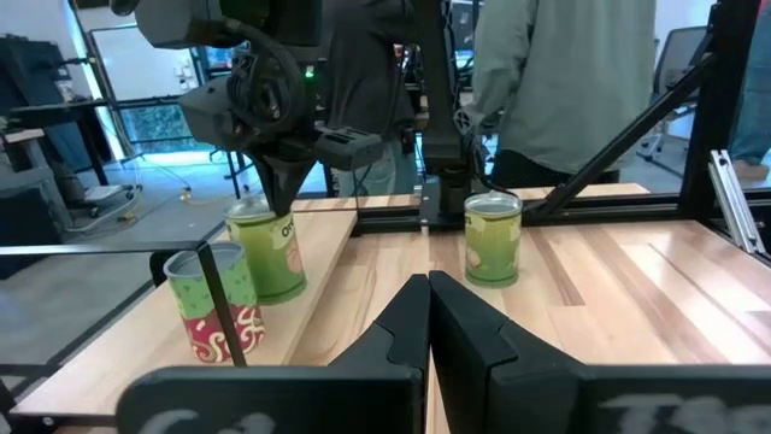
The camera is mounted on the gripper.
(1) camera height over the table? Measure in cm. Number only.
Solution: 27.4
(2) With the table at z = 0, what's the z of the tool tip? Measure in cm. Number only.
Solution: 21.2
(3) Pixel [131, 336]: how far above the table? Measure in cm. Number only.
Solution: 5.0
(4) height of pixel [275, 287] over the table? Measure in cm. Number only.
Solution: 6.5
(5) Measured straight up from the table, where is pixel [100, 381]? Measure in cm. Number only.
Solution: 4.9
